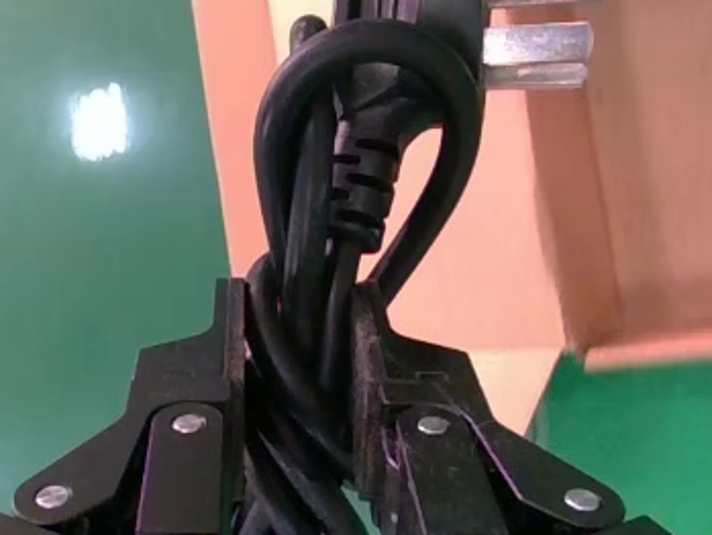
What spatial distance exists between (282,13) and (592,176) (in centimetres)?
19.9

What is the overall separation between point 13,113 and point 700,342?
49.6 centimetres

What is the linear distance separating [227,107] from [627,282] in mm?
250

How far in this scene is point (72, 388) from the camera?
636 mm

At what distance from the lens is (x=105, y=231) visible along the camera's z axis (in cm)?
60.3

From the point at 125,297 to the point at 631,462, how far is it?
338mm

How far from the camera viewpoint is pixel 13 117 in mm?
643

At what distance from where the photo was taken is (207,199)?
1.813 ft

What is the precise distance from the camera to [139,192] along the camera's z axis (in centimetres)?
58.3

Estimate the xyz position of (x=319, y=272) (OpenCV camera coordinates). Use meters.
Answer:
(-0.007, 0.001, 0.153)

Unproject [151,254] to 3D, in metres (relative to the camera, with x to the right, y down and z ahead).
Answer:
(-0.137, -0.009, 0.582)

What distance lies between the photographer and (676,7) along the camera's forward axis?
0.41 meters

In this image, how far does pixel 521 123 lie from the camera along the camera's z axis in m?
0.41

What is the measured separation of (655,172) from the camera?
0.42 m

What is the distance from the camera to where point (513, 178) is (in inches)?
16.22

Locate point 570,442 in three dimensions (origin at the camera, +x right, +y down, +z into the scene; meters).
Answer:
(0.104, 0.087, 0.451)

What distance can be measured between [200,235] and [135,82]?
4.44 inches
